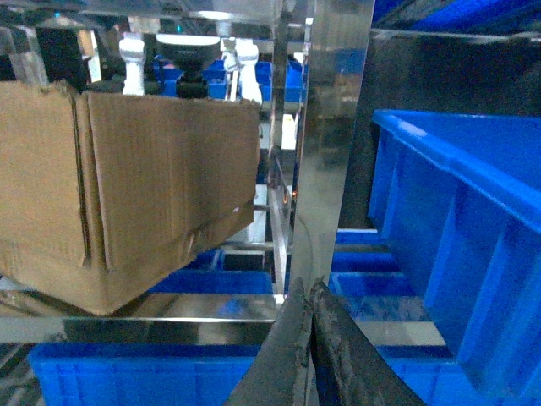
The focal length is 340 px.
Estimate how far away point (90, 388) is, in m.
0.556
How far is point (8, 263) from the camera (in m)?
0.351
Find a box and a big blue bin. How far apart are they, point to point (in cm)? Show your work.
Box: pixel (127, 190), depth ≈ 29.5 cm
Big blue bin: pixel (461, 244), depth ≈ 29.7 cm
Gap across the image ≈ 29.6 cm
Depth gap = 29.7 - 29.5 = 0.2 cm
Total distance = √(gap across the image² + depth gap²) = √(29.6² + 0.2²) = 29.6 cm
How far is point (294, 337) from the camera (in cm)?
7.3
